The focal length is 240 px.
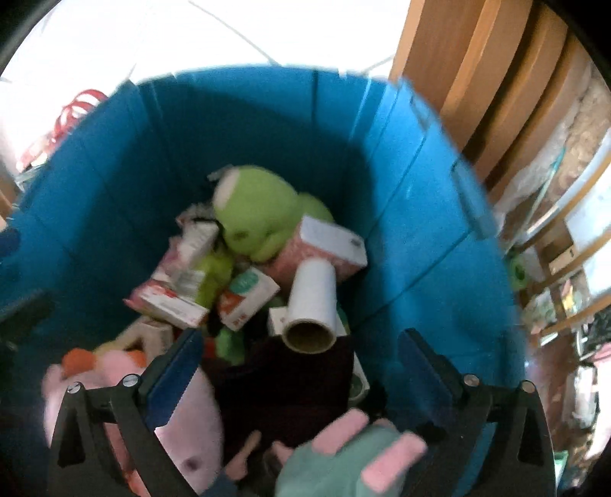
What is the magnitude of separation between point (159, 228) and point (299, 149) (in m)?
0.267

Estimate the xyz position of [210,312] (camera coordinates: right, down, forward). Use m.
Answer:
(-0.105, 0.059, 0.245)

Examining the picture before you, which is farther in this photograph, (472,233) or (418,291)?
(418,291)

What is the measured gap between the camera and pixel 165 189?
34.8 cm

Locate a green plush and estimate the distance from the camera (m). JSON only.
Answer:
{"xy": [260, 214], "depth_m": 0.282}

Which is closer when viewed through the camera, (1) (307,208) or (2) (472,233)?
(2) (472,233)

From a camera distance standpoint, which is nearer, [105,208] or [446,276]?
[446,276]

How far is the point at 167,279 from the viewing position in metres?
0.215

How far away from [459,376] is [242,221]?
0.863 ft

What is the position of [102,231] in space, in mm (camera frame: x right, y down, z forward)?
(-257, -35, 218)

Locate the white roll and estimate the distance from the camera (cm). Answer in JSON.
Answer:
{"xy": [311, 306], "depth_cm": 20.1}

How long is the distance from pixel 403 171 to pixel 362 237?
11.7cm

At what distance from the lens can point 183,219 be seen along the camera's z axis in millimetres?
394

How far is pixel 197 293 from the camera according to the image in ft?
0.748

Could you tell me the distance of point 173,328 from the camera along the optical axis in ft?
0.656

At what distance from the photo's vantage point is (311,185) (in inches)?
15.36

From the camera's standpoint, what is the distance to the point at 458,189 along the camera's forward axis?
0.126 meters

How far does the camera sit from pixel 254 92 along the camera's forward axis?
244 mm

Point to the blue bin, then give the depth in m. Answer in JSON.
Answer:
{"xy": [420, 214], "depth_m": 0.171}

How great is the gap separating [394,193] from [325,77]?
0.170 m
